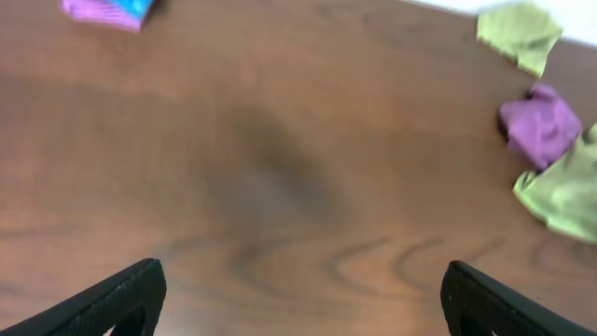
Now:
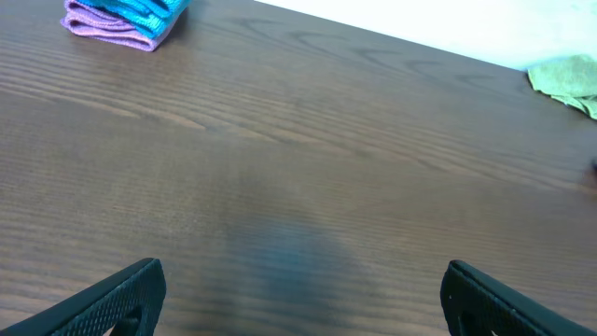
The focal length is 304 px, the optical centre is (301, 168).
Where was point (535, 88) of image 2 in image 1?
[480, 34]
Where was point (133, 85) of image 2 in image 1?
[130, 64]
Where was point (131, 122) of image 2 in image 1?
[134, 98]
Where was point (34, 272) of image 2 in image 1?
[100, 203]
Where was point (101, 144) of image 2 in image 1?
[118, 117]
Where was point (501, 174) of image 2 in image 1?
[416, 122]
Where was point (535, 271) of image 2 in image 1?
[416, 193]
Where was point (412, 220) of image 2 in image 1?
[336, 162]
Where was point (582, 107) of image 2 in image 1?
[514, 54]
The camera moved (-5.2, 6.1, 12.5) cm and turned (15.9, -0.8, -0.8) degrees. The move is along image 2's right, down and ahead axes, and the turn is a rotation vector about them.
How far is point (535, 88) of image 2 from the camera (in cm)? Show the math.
Same point in image 1: (480, 34)
Lens distortion: small
Without the rotation = (480, 34) rotated by (-15.9, 0.8, 0.8) degrees = (473, 128)
Parallax in x = 473 - 535 = -62 px
Pixels from centre = 473 - 301 = 172 px
Depth = (focal length · move right - pixels from centre · move ahead) / parallax = (304 · (-5.2) - 172 · 12.5) / (-62) = (-1580.8 - 2150) / (-62) = -3730.8 / (-62) = 60.2 cm
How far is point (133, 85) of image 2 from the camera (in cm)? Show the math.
Same point in image 1: (130, 64)
Lens distortion: small
Without the rotation = (130, 64) rotated by (-15.9, 0.8, 0.8) degrees = (145, 150)
Parallax in y = 150 - 85 = 65 px
Pixels from centre = 150 - 168 = -18 px
Depth = (focal length · move down - pixels from centre · move ahead) / parallax = (304 · 6.1 - (-18) · 12.5) / 65 = (1854.4 - (-225)) / 65 = 2079.4 / 65 = 32.0 cm
